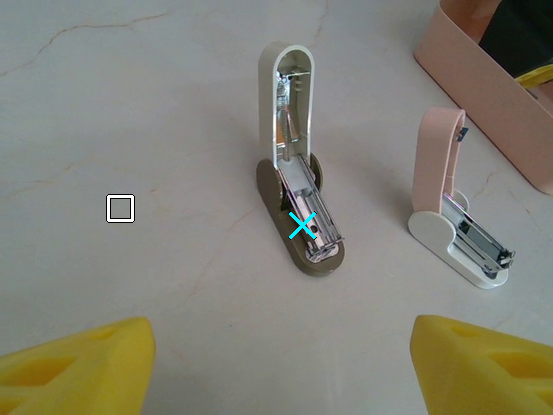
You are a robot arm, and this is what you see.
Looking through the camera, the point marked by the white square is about 16.5 cm away.
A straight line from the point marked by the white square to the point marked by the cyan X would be 9.0 cm long.
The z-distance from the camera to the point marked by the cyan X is 16.8 cm.
